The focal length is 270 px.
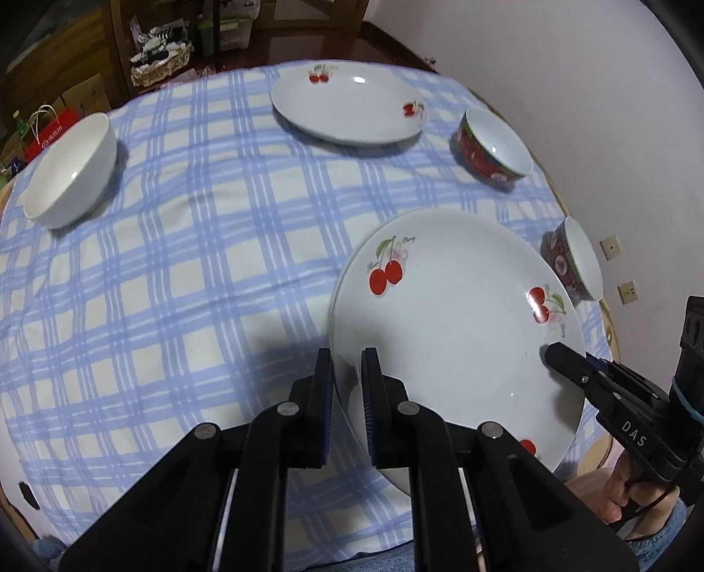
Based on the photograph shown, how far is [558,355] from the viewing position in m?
0.145

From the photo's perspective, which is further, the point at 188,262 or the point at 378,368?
the point at 188,262

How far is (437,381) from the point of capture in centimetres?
14.6

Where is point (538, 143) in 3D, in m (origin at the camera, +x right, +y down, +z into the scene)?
(0.820, -0.618, 0.840)

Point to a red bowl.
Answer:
[494,149]

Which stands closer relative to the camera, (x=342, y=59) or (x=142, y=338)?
(x=142, y=338)

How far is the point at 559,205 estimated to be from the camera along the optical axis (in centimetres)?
35.7

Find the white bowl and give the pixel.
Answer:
(71, 172)

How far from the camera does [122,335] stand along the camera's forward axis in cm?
15.6

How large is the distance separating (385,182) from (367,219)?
0.042 m

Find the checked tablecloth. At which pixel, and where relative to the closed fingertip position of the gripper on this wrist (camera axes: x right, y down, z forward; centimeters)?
(175,273), offset (-13.5, -4.5, 5.0)

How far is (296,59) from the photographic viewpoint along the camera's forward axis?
3.343ft

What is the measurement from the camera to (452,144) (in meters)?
0.298

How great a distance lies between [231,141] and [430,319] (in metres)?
0.245

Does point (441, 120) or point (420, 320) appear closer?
point (420, 320)

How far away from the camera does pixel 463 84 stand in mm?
1015

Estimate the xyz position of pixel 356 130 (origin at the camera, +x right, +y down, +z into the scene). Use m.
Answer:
(0.009, -0.175, 0.269)

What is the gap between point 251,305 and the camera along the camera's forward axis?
0.189m

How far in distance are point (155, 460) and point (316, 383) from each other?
171mm

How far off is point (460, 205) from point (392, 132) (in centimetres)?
11.7
